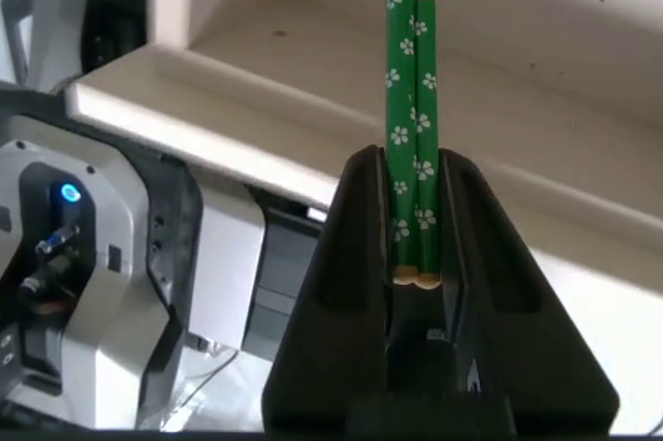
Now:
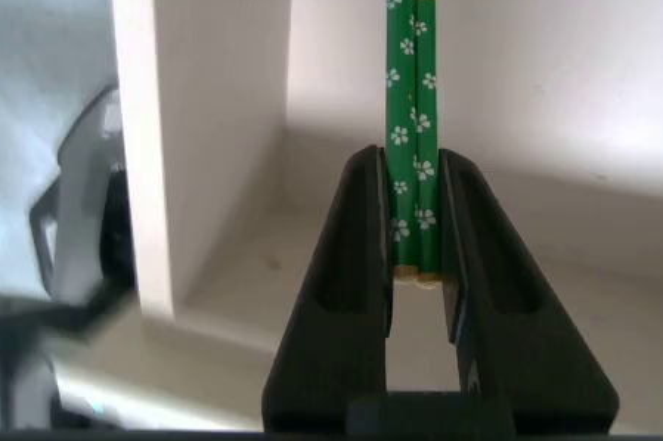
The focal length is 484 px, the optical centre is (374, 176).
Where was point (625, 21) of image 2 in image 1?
out of view
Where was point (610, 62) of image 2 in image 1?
out of view
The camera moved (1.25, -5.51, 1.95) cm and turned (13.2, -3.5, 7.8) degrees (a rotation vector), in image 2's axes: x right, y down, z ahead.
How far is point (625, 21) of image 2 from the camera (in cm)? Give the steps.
In image 1: out of view, so can't triangulate
Depth by eye ≈ 23.5 cm
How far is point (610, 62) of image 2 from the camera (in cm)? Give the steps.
In image 1: out of view, so can't triangulate
Depth by eye ≈ 24.4 cm
